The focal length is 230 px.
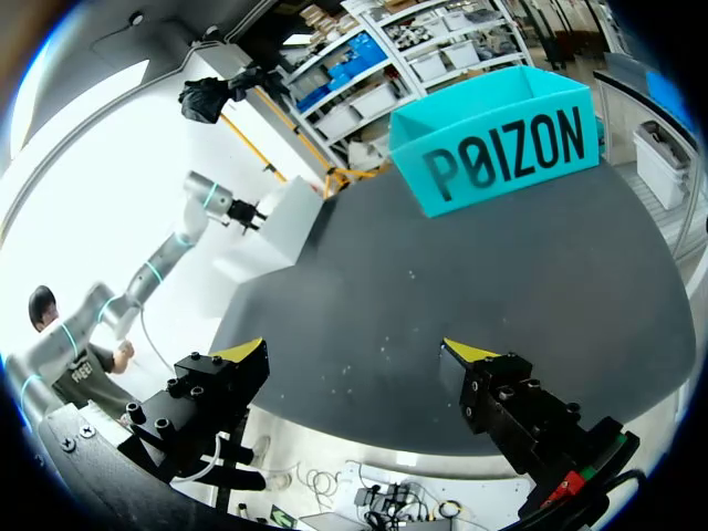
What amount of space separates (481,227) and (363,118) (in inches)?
85.13

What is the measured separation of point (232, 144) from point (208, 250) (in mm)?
1024

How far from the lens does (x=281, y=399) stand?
0.369 meters

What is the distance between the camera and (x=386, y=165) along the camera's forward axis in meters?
2.326

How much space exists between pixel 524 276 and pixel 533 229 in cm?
8.4

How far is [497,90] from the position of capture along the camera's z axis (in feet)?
1.256

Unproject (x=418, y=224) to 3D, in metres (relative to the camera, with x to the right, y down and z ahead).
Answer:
(0.124, -0.075, 0.443)

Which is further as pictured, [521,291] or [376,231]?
[376,231]

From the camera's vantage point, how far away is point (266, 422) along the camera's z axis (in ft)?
4.173

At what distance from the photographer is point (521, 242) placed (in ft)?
0.913

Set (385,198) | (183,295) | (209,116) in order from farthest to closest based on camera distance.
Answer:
1. (183,295)
2. (209,116)
3. (385,198)

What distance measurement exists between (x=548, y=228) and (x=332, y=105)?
2.806m

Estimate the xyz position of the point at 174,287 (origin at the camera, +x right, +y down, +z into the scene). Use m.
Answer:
(-1.256, 0.172, 1.265)

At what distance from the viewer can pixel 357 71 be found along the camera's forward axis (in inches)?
63.93

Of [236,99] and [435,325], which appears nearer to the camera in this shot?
[435,325]

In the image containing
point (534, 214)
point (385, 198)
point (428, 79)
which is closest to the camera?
point (534, 214)

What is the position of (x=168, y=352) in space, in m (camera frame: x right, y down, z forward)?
(-1.268, 0.613, 1.128)

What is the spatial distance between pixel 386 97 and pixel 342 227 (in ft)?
5.995

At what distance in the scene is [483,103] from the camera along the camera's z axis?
42.4cm

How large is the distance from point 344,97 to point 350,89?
11.9 centimetres

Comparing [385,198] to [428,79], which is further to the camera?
[428,79]

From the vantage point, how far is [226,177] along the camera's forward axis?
171.1cm

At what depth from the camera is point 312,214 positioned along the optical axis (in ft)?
2.483
